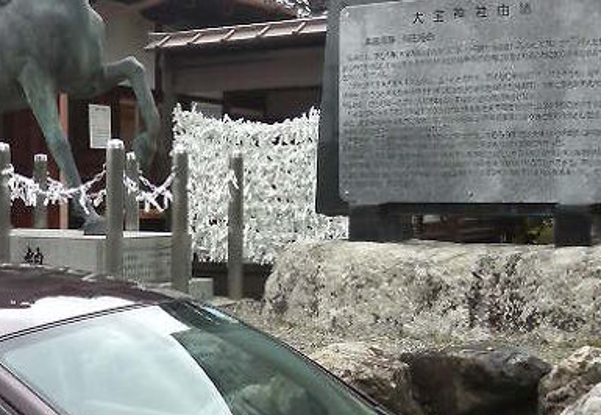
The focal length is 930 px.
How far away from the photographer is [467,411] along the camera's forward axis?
495 cm

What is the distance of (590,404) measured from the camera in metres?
4.18

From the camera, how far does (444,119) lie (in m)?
6.06

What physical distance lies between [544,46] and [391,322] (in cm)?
195

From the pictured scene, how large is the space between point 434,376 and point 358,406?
232cm

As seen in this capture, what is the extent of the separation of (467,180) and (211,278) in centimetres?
441

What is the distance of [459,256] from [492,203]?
0.41 metres

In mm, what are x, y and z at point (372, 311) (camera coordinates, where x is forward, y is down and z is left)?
(6013, 658, -452)

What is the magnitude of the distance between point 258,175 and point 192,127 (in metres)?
1.11

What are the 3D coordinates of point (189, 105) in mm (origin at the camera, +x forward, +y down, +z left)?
(11886, -1313, 1422)

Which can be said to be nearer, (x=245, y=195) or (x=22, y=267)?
(x=22, y=267)

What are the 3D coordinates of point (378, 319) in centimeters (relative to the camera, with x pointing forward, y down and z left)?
(599, 70, -49)

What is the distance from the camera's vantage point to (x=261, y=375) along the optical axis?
2.64m

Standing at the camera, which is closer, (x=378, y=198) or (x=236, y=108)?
(x=378, y=198)

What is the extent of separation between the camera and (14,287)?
2.39 meters

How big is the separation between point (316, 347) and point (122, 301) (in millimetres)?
3359

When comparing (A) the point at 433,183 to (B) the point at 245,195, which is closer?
(A) the point at 433,183

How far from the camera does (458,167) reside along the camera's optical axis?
19.9ft

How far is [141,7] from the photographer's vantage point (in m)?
11.2

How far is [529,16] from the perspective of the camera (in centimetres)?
586

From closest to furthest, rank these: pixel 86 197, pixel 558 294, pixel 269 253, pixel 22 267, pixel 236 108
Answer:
pixel 22 267
pixel 558 294
pixel 86 197
pixel 269 253
pixel 236 108

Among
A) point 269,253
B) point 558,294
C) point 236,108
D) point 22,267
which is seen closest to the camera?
point 22,267

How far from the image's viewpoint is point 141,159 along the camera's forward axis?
8.26 meters
